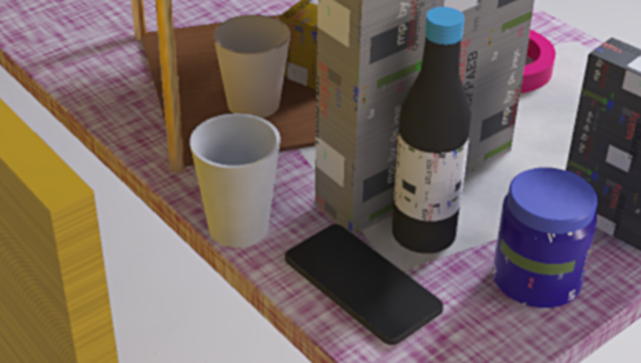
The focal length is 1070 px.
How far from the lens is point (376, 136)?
0.934m

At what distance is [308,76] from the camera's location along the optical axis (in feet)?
3.800

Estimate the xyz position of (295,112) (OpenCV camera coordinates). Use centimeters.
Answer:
(-2.7, -7.4, 113.1)

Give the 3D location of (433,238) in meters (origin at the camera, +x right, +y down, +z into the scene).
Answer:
(0.102, 0.051, 0.963)

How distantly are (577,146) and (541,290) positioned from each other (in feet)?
0.492

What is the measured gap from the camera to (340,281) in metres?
0.934

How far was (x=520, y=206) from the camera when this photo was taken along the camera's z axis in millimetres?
872

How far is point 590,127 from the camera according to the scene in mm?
953

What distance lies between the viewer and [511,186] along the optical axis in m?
0.892

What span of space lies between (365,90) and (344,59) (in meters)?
0.031

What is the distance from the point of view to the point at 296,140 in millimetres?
1092

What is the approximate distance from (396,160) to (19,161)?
0.535 m

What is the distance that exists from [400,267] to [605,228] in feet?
0.651

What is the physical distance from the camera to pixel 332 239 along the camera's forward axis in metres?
0.974

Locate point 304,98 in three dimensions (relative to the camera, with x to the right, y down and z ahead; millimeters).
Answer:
(-17, -90, 1151)

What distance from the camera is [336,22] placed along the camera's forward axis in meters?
0.872
